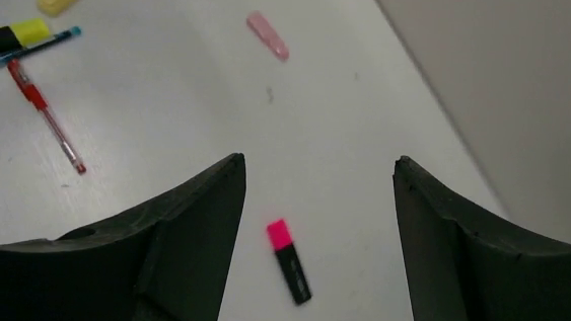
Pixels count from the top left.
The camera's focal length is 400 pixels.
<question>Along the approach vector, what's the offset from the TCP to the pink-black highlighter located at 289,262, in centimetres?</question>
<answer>9.4 cm</answer>
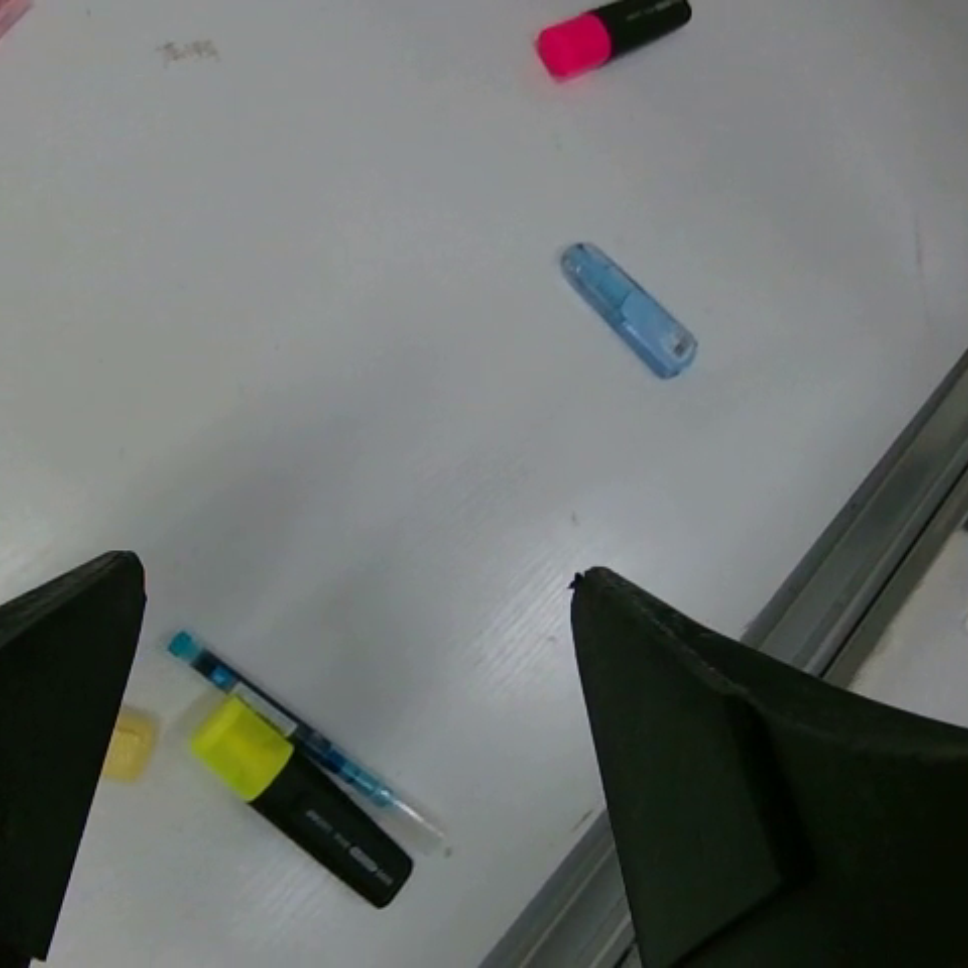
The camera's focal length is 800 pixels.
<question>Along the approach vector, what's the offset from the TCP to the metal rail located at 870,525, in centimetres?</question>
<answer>19.2 cm</answer>
